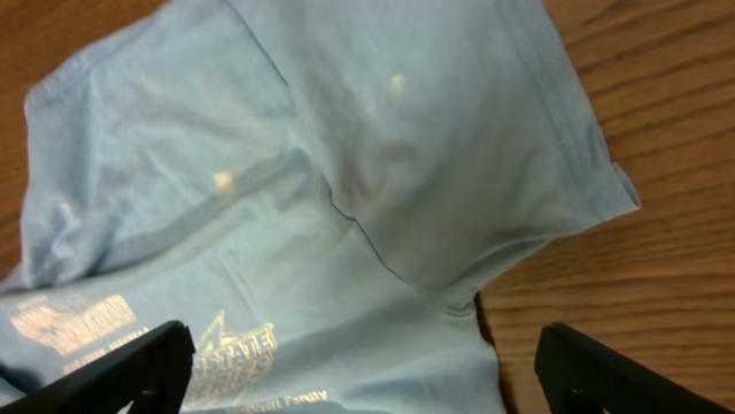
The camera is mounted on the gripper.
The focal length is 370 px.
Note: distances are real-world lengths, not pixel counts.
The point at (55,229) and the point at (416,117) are ten inches apart.
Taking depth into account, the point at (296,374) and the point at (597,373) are eight inches apart.
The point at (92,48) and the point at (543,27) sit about nine inches from each other.
